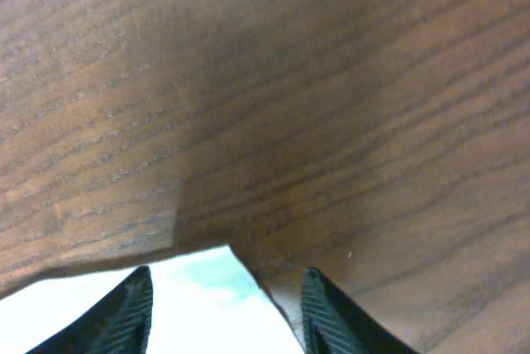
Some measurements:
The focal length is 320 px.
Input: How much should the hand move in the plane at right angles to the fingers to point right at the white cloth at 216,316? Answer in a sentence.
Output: Aligning the claw with the white cloth at 216,316 in the tool frame takes 0.4 centimeters to the left and 2.2 centimeters down.
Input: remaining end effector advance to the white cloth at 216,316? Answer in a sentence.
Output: The gripper's remaining advance to be level with the white cloth at 216,316 is 1.1 centimeters.
